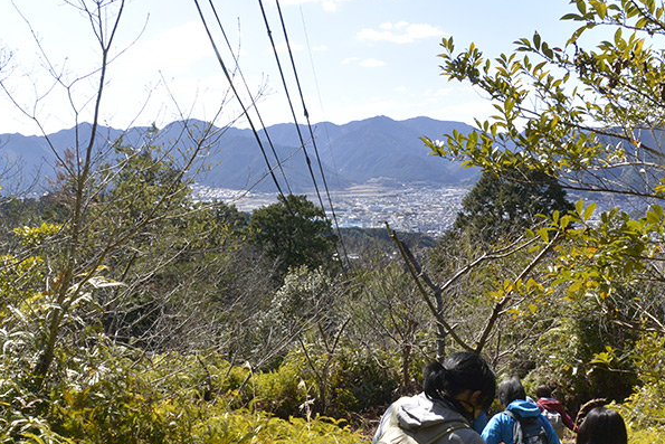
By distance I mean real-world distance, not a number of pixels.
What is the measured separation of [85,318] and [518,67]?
3.60 meters

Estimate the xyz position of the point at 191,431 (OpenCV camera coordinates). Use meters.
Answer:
(-0.89, 1.32, 2.88)

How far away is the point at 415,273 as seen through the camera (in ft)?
8.73

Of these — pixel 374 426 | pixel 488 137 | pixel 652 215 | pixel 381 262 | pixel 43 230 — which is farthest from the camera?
pixel 381 262

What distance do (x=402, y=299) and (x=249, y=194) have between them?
4.23 metres

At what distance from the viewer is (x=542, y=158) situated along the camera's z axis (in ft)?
7.12

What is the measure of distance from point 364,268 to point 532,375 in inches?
158

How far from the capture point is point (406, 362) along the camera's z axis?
23.2 feet

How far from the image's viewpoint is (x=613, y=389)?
712cm

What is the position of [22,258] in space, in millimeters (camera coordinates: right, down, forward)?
(-2518, 301, 3715)

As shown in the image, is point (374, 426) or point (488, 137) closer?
point (488, 137)

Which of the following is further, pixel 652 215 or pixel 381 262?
pixel 381 262

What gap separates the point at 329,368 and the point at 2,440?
5.77 metres

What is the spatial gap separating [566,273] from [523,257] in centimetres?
693

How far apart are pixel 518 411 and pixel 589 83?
6.97 feet

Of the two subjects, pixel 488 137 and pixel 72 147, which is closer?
pixel 488 137

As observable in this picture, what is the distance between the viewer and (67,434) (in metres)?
2.56

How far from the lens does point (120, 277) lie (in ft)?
14.5

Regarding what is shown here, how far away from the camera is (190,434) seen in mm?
2842

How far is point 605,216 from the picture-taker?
1481 mm

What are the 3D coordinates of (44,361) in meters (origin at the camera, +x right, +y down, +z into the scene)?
(-1.77, 0.86, 2.80)

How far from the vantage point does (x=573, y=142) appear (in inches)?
85.4

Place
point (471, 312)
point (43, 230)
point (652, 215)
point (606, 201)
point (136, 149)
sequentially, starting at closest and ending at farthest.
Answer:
point (652, 215) → point (606, 201) → point (136, 149) → point (43, 230) → point (471, 312)
